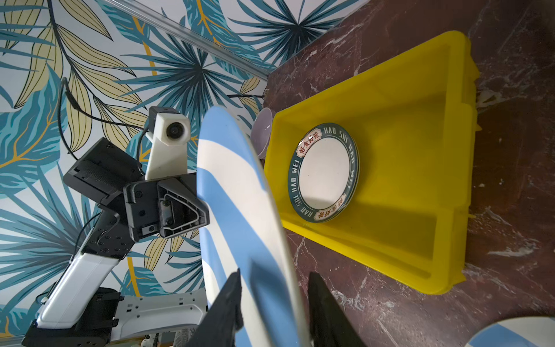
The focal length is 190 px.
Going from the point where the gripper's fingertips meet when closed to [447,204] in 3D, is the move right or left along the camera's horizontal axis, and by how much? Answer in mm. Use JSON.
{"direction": "right", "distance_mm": 160}

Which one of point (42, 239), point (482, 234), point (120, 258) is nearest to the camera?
point (482, 234)

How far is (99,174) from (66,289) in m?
0.205

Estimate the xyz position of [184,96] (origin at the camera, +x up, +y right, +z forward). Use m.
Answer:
(0.261, -0.334, 0.745)

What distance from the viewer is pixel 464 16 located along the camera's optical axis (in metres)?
0.274

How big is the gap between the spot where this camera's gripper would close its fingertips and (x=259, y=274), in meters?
0.009

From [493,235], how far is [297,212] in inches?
11.54

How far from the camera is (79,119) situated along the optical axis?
0.601 meters

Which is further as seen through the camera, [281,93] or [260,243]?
[281,93]

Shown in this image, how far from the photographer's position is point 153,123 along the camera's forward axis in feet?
0.735

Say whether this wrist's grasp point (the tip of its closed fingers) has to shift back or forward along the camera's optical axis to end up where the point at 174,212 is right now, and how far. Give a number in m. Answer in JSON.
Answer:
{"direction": "forward", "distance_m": 0.131}

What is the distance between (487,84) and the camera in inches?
9.46

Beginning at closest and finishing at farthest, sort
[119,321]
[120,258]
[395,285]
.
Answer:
1. [395,285]
2. [120,258]
3. [119,321]

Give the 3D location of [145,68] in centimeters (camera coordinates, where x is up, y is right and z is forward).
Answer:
(33.1, -44.1, 67.9)

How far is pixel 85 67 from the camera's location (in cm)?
60.2

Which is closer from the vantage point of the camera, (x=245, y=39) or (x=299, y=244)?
(x=299, y=244)

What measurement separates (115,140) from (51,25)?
0.333 m

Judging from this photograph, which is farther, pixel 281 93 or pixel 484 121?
pixel 281 93

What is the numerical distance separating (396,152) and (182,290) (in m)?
0.876

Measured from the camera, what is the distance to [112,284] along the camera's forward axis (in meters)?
0.670

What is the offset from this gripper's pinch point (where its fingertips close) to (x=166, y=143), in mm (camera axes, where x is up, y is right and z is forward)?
(79, -122, 133)

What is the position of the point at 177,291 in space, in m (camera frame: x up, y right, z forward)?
(-0.454, -0.378, 0.776)

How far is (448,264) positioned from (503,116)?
183 millimetres

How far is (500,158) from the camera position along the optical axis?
0.718ft

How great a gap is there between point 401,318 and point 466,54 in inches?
12.13

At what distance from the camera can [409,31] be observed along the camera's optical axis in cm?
33.9

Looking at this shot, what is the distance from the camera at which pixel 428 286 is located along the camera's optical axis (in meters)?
0.176
